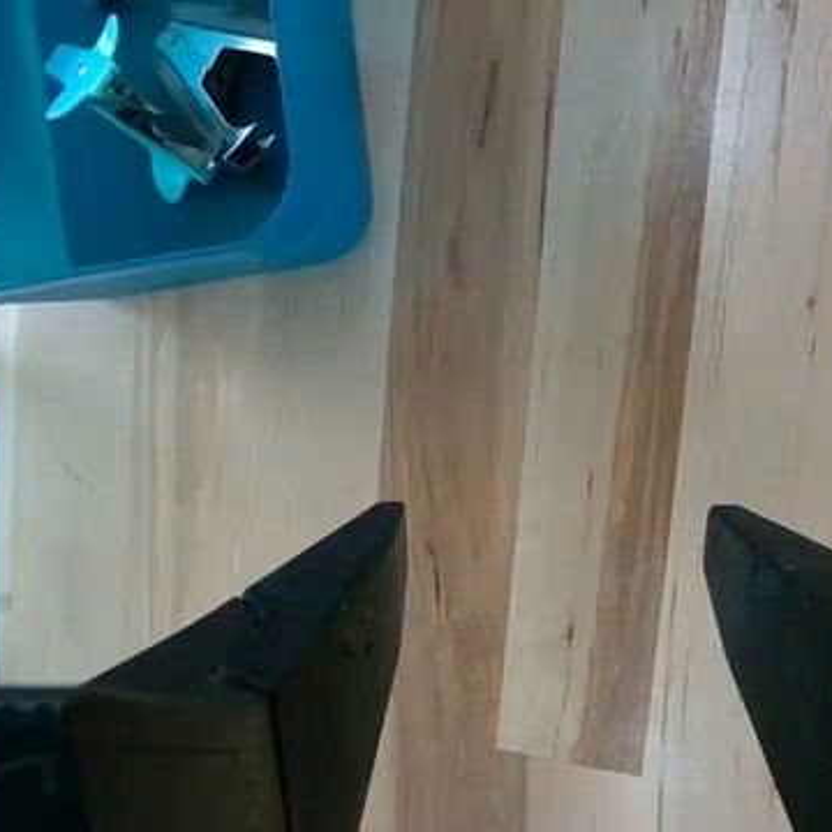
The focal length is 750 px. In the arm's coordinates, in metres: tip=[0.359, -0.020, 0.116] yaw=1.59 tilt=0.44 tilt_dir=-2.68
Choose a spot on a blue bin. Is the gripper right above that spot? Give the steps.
Blue bin: at (1, 206)
Spot straight below the gripper: (602, 506)
Gap right in the image ≈ -0.181 m
Gap up in the image ≈ 0.093 m
Image right, in the arm's axes = (cos(yaw), sin(yaw)) = (cos(1.59), sin(1.59)) = (-0.019, 1.000)
Image up, in the arm's axes = (-sin(yaw), cos(yaw)) = (-1.000, -0.019)
Move = gap right · image right + gap up · image up = -0.181 · (-0.019, 1.000) + 0.093 · (-1.000, -0.019) = (-0.090, -0.183) m
Target = tip + move = (0.359, -0.020) + (-0.090, -0.183) = (0.269, -0.203) m
Distance to move = √((-0.090)² + (-0.183)²) = 0.204 m
Lined up (within 0.02 m)? 0.204 ≥ 0.02, so no
